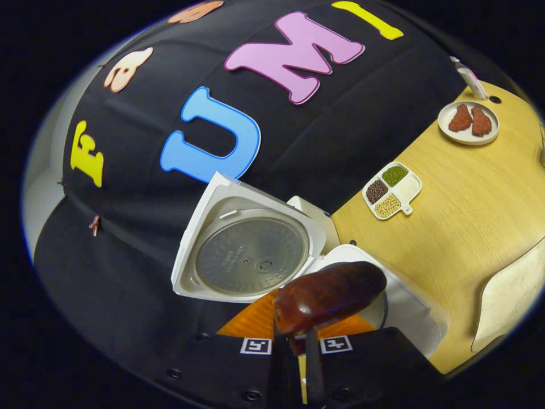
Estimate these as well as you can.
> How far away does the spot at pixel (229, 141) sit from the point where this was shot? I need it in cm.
50.4cm or so.
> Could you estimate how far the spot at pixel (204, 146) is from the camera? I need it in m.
Roughly 0.503m.
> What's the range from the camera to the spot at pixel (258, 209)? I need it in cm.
Roughly 24.3cm.
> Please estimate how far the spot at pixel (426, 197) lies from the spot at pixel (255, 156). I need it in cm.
They're about 49.8cm apart.
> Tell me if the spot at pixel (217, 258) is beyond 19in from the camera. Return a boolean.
false
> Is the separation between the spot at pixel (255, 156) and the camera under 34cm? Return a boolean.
false
